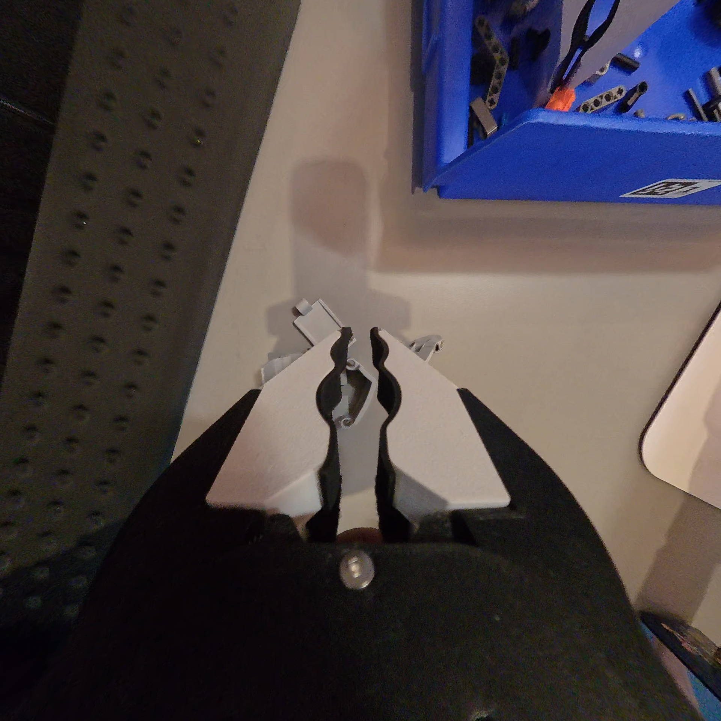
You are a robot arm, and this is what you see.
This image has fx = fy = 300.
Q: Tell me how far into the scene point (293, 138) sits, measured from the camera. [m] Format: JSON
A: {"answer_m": 0.190}
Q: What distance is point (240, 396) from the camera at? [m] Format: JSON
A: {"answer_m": 0.209}
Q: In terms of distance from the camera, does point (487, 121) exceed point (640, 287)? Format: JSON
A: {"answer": false}
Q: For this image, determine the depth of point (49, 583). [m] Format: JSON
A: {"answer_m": 0.194}
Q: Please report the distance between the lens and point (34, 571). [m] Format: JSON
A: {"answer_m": 0.192}
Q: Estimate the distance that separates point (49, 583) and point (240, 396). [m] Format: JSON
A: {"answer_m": 0.167}
